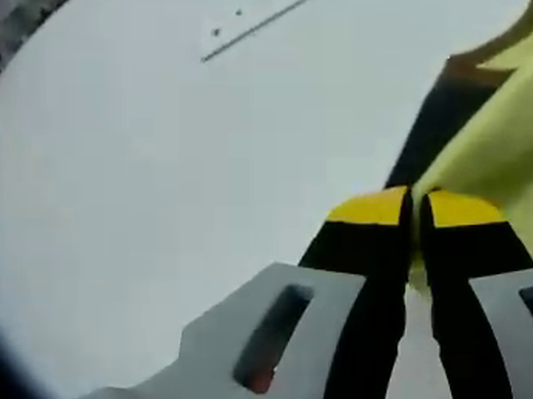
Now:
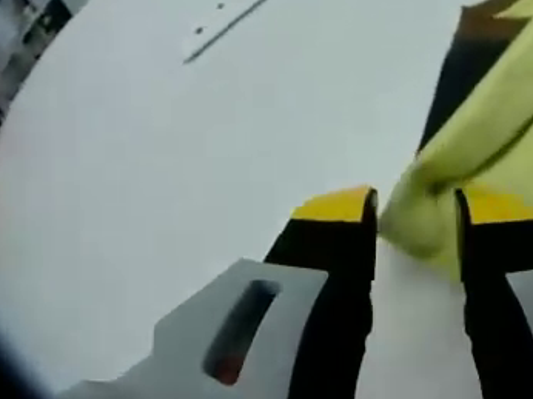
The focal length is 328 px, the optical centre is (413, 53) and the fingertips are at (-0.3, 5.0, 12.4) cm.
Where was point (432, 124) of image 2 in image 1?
[405, 159]
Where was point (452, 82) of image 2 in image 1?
[432, 121]
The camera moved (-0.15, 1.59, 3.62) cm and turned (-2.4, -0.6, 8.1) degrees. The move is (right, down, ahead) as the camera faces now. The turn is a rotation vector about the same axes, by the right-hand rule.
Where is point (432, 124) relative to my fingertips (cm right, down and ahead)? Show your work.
Same point in image 1: (405, 159)
Lens distortion: too large to triangulate
Estimated depth ≈ 16.3 cm
Right of the camera = (x - centre x) * depth / focal length = (432 - 413) * 16.3 / 328 = 0.9 cm
Down from the camera = (y - centre y) * depth / focal length = (124 - 53) * 16.3 / 328 = 3.5 cm
Offset = (right, down, depth) - fingertips = (0.9, 3.5, 16.3) - (-0.3, 5.0, 12.4) = (1.2, -1.5, 3.9) cm
If I closed now, would that point be between the fingertips? no
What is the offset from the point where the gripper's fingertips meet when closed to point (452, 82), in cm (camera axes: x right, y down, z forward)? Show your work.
Same point in image 1: (432, 121)
Lens distortion: too large to triangulate
Estimated depth ≈ 17.6 cm
Right of the camera = (x - centre x) * depth / focal length = (452 - 413) * 17.6 / 328 = 2.1 cm
Down from the camera = (y - centre y) * depth / focal length = (82 - 53) * 17.6 / 328 = 1.6 cm
Offset = (right, down, depth) - fingertips = (2.1, 1.6, 17.6) - (-0.3, 5.0, 12.4) = (2.4, -3.4, 5.2) cm
If I closed now, would that point be between the fingertips? no
